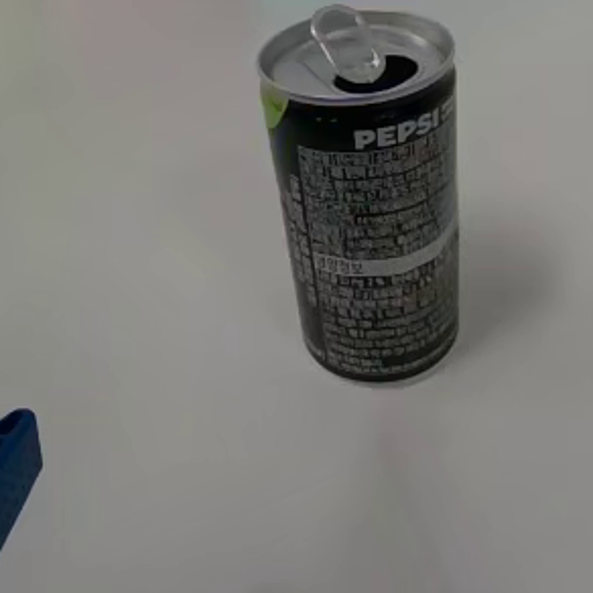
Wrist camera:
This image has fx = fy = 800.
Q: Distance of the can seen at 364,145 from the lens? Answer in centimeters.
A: 19cm
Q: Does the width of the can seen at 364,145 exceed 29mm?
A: yes
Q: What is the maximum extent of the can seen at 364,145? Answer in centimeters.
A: 11cm
